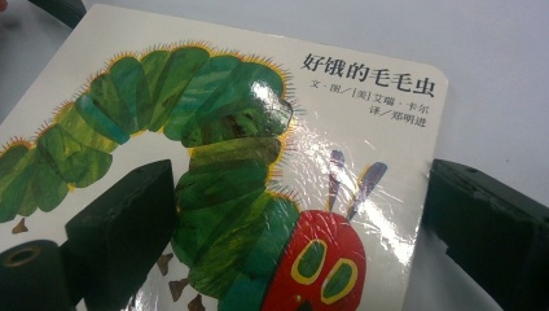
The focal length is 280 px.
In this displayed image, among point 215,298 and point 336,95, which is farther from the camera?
point 336,95

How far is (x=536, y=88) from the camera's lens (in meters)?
0.111

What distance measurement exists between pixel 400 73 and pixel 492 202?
2.74 inches

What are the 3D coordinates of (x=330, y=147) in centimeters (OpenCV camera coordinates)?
(2.2, -0.3, 10.9)

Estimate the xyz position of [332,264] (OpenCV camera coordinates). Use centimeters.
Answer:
(1.7, 3.2, 8.2)

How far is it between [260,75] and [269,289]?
8.6 centimetres

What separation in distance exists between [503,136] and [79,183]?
168 millimetres

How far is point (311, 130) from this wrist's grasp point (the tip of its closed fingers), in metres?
0.018

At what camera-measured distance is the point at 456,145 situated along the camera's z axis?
10.8 centimetres

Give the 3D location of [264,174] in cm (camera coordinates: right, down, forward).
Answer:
(-0.4, 0.7, 10.8)

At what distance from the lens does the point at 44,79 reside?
0.141 meters

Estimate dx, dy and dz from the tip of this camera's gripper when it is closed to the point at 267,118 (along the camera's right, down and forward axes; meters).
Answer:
(-0.012, -0.022, 0.004)

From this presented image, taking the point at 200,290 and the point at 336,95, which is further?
the point at 336,95

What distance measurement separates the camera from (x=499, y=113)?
0.110 meters

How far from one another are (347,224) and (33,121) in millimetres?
148

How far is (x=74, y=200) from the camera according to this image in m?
0.104

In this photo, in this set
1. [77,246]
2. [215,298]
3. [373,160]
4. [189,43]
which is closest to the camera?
[77,246]

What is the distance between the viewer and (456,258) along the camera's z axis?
7.6 centimetres

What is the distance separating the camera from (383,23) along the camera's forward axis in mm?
137

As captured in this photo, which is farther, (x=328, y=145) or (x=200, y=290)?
(x=328, y=145)

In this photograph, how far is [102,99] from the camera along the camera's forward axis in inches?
5.11

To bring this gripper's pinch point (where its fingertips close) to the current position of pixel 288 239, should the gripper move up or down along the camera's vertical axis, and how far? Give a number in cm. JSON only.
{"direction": "down", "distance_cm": 2.0}

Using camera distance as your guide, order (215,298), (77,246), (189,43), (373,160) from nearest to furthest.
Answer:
1. (77,246)
2. (215,298)
3. (373,160)
4. (189,43)

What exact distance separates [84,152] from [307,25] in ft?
0.400

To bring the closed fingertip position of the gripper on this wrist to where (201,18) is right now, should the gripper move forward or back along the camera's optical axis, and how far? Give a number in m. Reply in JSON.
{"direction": "forward", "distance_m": 0.048}

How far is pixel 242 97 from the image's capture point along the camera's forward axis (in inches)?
4.77
